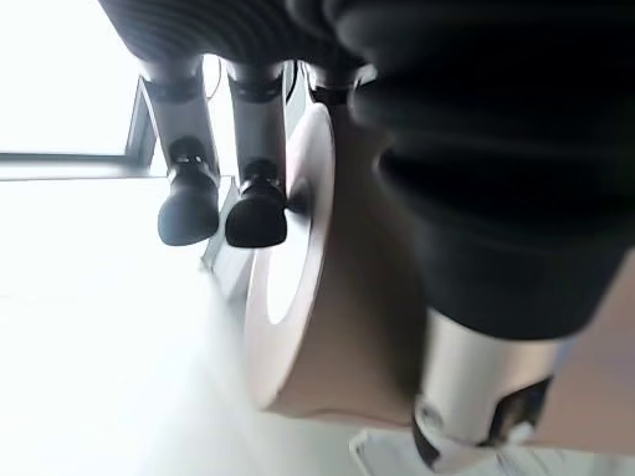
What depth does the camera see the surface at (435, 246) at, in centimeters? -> It's about 6.4 cm away.
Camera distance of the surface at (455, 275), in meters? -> Depth: 0.064 m.
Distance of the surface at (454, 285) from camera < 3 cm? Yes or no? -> no
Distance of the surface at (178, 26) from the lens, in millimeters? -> Somewhere near 80 mm.
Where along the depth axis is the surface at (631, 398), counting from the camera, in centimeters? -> Maybe 10.7 cm.
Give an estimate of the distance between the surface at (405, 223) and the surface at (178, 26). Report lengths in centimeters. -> Roughly 6.2 cm in a straight line.
